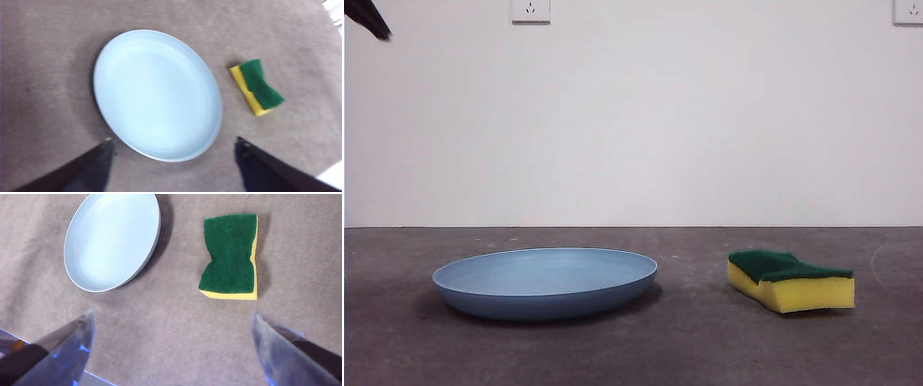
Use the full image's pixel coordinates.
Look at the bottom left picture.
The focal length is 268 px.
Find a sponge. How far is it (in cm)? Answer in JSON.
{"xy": [230, 256], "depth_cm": 32.0}
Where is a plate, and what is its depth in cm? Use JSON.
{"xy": [113, 233], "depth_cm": 46.7}
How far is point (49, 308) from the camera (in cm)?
50.0
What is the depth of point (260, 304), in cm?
32.0
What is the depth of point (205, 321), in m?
0.347
